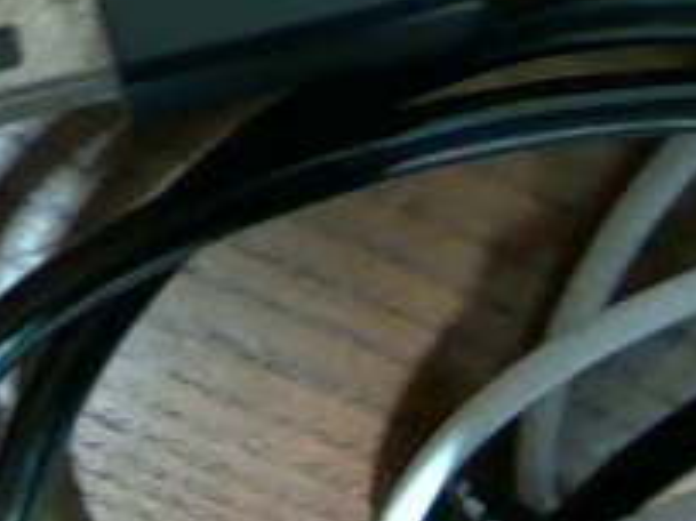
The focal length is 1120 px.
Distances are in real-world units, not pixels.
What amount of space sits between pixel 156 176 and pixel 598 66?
3.2 centimetres

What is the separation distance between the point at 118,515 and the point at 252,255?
0.098ft

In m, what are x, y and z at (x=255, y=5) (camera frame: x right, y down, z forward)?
(-0.005, -0.014, 0.060)

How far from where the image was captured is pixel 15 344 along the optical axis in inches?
3.22

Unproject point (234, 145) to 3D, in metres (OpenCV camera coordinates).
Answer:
(-0.008, -0.008, 0.078)

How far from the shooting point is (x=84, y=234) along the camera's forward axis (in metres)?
0.083

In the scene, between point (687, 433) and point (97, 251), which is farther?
point (687, 433)

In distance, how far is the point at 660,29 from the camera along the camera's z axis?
7.8 cm

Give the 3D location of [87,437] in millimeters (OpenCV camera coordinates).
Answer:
(-22, 15, 94)

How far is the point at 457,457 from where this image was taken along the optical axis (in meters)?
0.097

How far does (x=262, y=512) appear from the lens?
10.4cm

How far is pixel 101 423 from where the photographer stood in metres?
0.094

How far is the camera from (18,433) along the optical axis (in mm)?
88

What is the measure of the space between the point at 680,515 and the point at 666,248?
23 mm

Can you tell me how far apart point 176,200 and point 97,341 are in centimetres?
1.4

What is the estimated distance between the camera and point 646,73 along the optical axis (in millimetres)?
81

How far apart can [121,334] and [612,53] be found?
41mm

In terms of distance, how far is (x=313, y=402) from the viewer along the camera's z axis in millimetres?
97
